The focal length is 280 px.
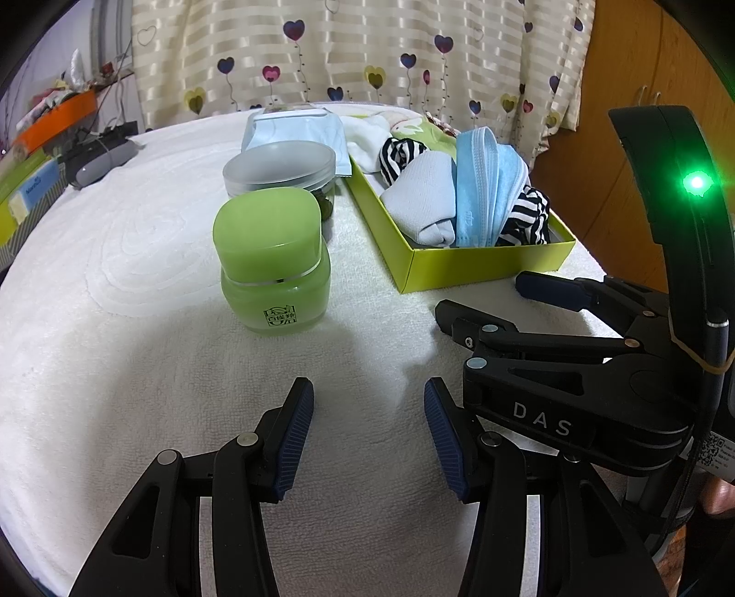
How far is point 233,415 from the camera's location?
0.11 meters

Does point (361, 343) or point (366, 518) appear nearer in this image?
point (366, 518)

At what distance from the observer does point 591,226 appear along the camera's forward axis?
2.304 feet

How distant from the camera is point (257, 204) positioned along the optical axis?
0.370 feet

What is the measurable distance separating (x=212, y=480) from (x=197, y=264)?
15.1 cm

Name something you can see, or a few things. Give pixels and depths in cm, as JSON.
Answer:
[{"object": "green jar", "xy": [274, 262], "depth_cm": 10.4}]

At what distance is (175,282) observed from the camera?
156 mm

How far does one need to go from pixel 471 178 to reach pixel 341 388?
14.6cm

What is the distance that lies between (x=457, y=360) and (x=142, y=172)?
43.6cm

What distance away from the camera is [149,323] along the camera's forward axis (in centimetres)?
13.5

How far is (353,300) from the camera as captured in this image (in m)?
0.16

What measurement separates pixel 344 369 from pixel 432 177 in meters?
0.12

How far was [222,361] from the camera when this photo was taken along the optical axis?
128 mm

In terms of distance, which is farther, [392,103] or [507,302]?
[392,103]

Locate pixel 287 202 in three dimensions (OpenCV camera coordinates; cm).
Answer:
(-3.5, -4.8, 11.5)

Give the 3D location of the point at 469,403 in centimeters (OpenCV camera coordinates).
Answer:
(3.6, 3.2, 9.1)

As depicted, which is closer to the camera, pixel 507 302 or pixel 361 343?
pixel 361 343

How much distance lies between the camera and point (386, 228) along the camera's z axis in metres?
0.16
